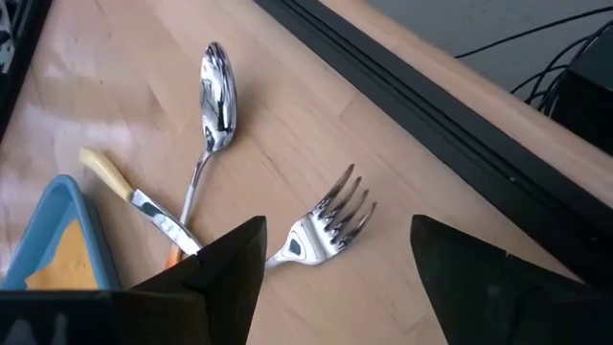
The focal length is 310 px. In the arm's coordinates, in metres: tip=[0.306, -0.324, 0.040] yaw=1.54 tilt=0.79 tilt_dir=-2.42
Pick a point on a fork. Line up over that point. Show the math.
Fork: at (329, 225)
Where the gripper would land: (378, 227)
Offset right in the image ≈ -0.024 m
Offset up in the image ≈ 0.001 m
Image right, in the arm's axes = (cos(yaw), sin(yaw)) = (cos(1.54), sin(1.54)) = (0.031, 1.000)
Image up, in the arm's axes = (-sin(yaw), cos(yaw)) = (-1.000, 0.031)
Move = offset right × image right + offset up × image up = -0.024 × (0.031, 1.000) + 0.001 × (-1.000, 0.031) = (-0.002, -0.024) m
Target = tip + move = (0.306, -0.324) + (-0.002, -0.024) = (0.304, -0.348) m
Length of the move = √((-0.002)² + (-0.024)²) = 0.024 m
Lined up to begin with (within 0.02 m)? 0.024 ≥ 0.02, so no
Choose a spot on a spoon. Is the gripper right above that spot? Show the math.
Spoon: at (215, 81)
Where the gripper would land: (378, 227)
Offset right in the image ≈ -0.084 m
Offset up in the image ≈ 0.083 m
Image right, in the arm's axes = (cos(yaw), sin(yaw)) = (cos(1.54), sin(1.54)) = (0.031, 1.000)
Image up, in the arm's axes = (-sin(yaw), cos(yaw)) = (-1.000, 0.031)
Move = offset right × image right + offset up × image up = -0.084 × (0.031, 1.000) + 0.083 × (-1.000, 0.031) = (-0.086, -0.081) m
Target = tip + move = (0.306, -0.324) + (-0.086, -0.081) = (0.220, -0.405) m
Length of the move = √((-0.086)² + (-0.081)²) = 0.118 m
Lined up (within 0.02 m)? 0.118 ≥ 0.02, so no
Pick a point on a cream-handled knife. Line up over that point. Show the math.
Cream-handled knife: at (121, 182)
Where the gripper would land: (378, 227)
Offset right in the image ≈ -0.228 m
Offset up in the image ≈ 0.039 m
Image right, in the arm's axes = (cos(yaw), sin(yaw)) = (cos(1.54), sin(1.54)) = (0.031, 1.000)
Image up, in the arm's axes = (-sin(yaw), cos(yaw)) = (-1.000, 0.031)
Move = offset right × image right + offset up × image up = -0.228 × (0.031, 1.000) + 0.039 × (-1.000, 0.031) = (-0.046, -0.227) m
Target = tip + move = (0.306, -0.324) + (-0.046, -0.227) = (0.260, -0.551) m
Length of the move = √((-0.046)² + (-0.227)²) = 0.232 m
Lined up to begin with (within 0.02 m)? 0.232 ≥ 0.02, so no
